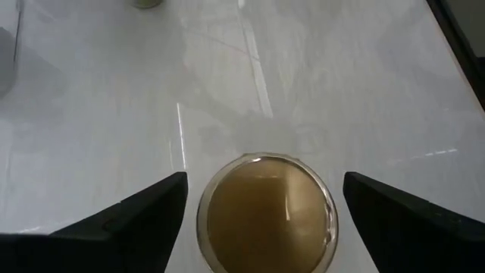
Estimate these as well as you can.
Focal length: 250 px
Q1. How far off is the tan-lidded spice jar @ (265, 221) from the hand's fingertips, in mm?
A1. 18 mm.

